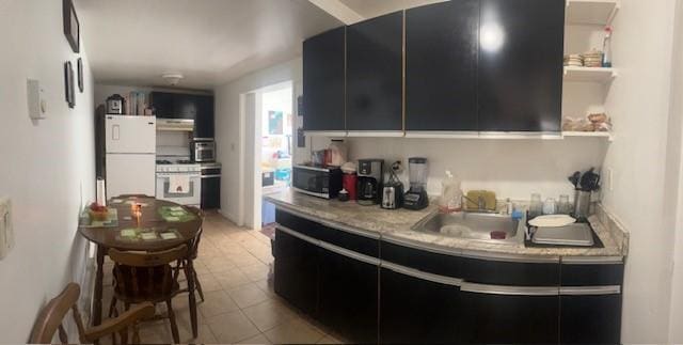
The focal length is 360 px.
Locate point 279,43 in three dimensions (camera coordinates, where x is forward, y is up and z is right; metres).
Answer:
(2.94, 1.05, -0.51)

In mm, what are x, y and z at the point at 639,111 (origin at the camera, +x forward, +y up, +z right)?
(1433, 241, 1182)

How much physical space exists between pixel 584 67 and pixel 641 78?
0.36m

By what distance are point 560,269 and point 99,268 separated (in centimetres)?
234

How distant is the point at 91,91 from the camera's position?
161 inches

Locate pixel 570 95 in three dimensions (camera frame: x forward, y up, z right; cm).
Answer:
(198, 42, 126)

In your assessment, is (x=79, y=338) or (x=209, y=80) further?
(x=209, y=80)

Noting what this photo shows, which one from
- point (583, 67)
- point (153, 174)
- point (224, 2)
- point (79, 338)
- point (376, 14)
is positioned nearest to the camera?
point (79, 338)

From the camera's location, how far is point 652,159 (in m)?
1.29

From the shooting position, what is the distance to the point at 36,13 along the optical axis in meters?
1.20

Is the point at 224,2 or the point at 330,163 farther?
the point at 330,163

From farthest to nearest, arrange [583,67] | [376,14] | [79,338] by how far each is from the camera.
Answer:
[376,14], [583,67], [79,338]

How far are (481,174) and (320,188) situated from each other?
1.06 metres

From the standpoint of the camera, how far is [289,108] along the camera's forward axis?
239 inches

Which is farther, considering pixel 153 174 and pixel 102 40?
pixel 153 174

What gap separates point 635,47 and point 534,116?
1.50 feet

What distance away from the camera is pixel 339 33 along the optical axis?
7.73ft

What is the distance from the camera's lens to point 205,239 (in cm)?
428

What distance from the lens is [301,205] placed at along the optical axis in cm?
229

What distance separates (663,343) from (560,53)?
124 cm

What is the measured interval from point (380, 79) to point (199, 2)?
3.79 feet

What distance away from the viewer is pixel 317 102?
2.56 m

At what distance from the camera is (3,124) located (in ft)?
2.63
